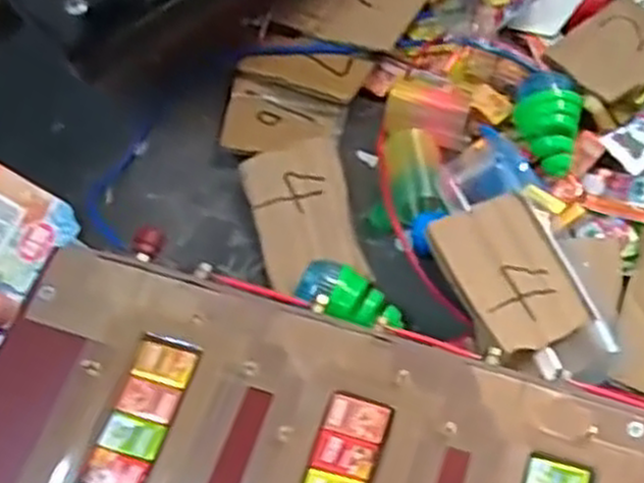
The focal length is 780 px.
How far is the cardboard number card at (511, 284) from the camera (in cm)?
39.2
